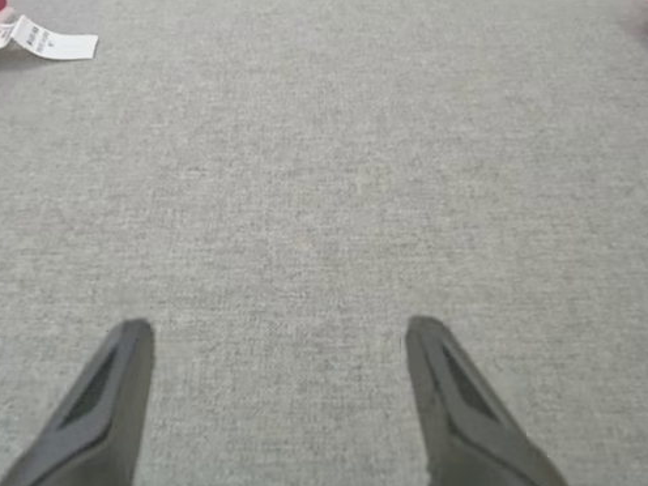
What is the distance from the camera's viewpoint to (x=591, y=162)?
0.208 metres

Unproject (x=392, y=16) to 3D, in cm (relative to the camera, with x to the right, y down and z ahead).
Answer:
(3.1, -10.3, 30.2)

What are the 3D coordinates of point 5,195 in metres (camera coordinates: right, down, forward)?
(-0.099, -0.015, 0.193)

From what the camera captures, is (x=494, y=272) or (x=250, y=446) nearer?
(x=250, y=446)

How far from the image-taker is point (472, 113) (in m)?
0.229

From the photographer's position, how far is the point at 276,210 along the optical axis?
0.619ft

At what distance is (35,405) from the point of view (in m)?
0.140

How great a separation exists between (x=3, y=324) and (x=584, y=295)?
0.149m

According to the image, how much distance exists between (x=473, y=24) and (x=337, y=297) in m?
0.178

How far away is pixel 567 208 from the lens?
0.628 ft

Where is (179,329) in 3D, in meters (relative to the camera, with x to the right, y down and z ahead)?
(-0.036, 0.022, 0.156)

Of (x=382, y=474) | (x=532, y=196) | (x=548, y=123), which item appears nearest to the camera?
(x=382, y=474)

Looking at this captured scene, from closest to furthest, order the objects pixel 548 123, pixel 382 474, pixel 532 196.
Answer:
pixel 382 474
pixel 532 196
pixel 548 123

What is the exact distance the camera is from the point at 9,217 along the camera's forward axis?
0.608ft

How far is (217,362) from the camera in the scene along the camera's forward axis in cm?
15.0

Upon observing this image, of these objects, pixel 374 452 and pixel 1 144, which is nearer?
pixel 374 452

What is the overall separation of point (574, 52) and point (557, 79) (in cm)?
2.7

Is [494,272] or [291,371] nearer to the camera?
[291,371]

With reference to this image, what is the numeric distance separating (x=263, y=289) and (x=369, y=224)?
0.038 metres

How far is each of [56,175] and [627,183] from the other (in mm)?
176

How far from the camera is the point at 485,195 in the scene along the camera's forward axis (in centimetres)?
19.6

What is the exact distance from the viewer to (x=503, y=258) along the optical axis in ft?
0.579

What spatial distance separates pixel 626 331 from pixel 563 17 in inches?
7.35
